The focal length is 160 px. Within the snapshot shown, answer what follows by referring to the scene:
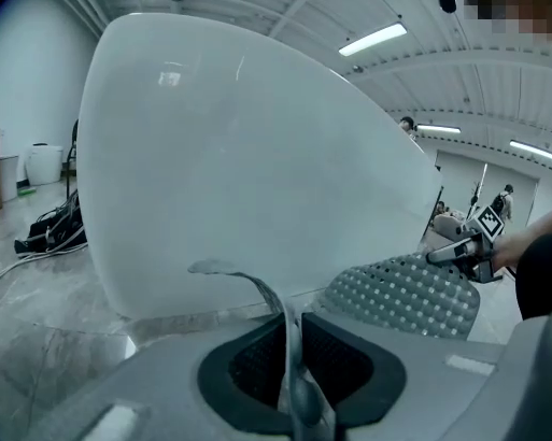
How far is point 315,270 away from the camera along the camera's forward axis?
449 millimetres

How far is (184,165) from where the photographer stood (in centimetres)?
24.8

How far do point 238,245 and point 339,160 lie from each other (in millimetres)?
301

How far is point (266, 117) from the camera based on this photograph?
0.27 metres

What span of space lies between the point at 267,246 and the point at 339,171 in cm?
24.9

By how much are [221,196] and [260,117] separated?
15.7cm

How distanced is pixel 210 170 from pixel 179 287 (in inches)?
9.50

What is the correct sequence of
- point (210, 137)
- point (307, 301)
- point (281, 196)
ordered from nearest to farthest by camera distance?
point (210, 137) < point (281, 196) < point (307, 301)

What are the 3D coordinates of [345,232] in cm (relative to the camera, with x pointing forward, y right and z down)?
(45.2, 20.6, 3.5)

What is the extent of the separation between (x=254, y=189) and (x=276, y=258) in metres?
0.17

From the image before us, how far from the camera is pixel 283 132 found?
29.4 centimetres

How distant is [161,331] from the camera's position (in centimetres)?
26.7

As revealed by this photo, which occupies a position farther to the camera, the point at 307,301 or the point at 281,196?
the point at 307,301

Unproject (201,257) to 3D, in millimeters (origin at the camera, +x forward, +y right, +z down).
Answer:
(304, -147, 71)

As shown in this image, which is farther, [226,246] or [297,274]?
[297,274]

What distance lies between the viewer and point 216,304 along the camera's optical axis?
1.139ft

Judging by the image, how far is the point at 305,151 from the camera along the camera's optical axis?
32.3 centimetres

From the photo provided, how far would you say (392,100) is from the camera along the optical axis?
2.57m

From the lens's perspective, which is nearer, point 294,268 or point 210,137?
point 210,137

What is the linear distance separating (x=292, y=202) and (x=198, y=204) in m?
0.18

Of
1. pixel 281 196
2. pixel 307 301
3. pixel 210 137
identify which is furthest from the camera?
pixel 307 301

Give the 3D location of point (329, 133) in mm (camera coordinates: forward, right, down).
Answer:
(328, 114, -193)

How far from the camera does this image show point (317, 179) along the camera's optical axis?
0.35 meters
